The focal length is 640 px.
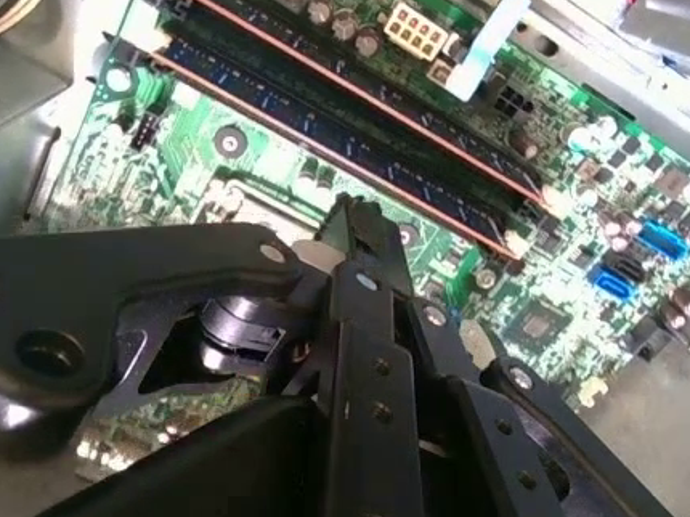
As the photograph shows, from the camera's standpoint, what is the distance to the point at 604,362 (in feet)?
0.92

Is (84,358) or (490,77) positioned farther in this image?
(490,77)

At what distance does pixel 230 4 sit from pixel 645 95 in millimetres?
155

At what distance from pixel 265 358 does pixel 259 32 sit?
0.11 metres

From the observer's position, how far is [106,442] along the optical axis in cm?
29.9

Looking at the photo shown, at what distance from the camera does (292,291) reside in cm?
11.4

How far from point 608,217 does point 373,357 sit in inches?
7.17

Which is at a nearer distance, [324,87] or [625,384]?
[324,87]

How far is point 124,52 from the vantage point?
199 mm

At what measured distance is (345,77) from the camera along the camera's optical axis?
19.4cm

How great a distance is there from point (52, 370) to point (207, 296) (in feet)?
0.11

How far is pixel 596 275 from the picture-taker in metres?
0.26

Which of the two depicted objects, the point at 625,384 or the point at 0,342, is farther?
the point at 625,384

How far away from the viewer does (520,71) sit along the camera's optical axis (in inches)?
8.69

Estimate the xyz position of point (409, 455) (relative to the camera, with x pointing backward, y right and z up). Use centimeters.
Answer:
(-7.7, 0.8, -2.4)

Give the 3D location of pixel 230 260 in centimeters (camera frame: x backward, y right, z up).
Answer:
(-10.3, -1.9, 0.0)

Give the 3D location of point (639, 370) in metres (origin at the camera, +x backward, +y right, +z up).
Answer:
(-0.273, 0.127, -0.048)

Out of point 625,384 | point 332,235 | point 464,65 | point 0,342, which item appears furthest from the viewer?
point 625,384

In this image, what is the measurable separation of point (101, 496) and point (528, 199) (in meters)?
0.19

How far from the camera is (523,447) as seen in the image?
89mm

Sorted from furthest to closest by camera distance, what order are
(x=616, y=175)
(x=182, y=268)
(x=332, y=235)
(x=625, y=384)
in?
(x=625, y=384) → (x=616, y=175) → (x=332, y=235) → (x=182, y=268)

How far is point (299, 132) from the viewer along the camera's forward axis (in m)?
0.20

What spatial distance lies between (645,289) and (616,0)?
0.375ft
